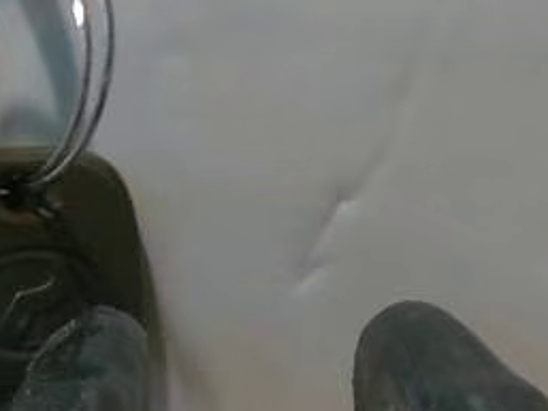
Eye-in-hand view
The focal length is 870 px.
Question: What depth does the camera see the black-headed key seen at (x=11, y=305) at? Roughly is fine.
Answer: Looks like 10cm.

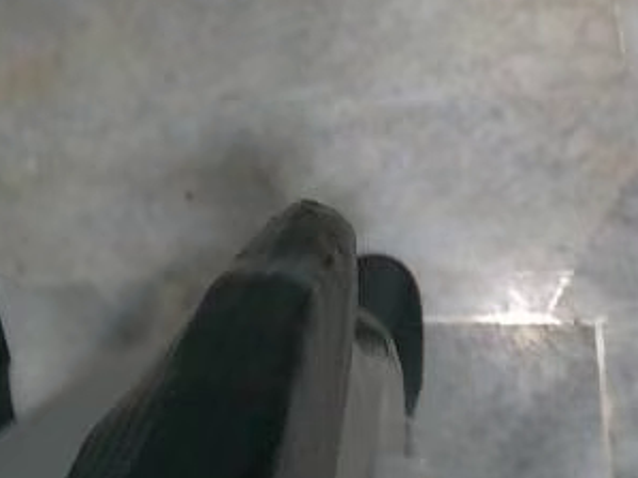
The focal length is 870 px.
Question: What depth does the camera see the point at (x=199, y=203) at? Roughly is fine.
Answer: Looks like 67cm.

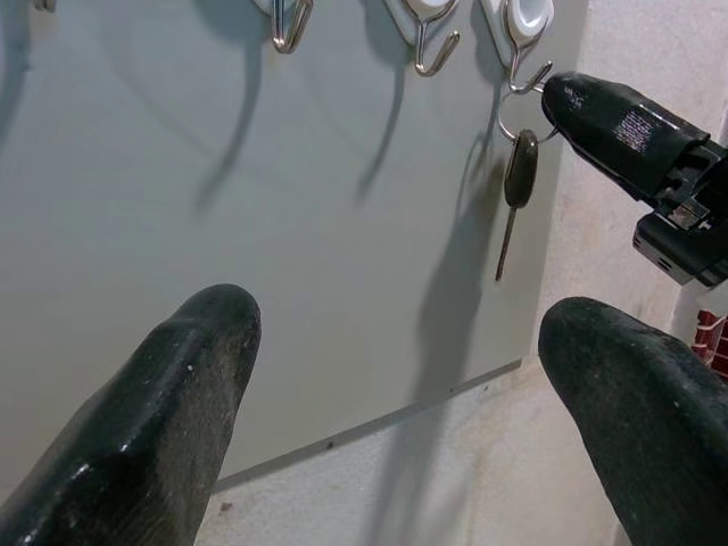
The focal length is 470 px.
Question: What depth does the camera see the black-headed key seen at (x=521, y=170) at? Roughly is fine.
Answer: Looks like 23cm.

